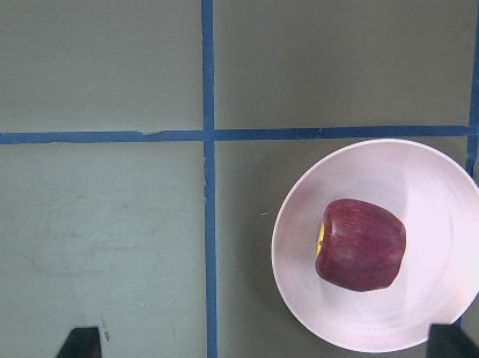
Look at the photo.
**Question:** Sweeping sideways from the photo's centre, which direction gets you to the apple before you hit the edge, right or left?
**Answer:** Right.

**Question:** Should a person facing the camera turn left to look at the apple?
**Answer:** Yes.

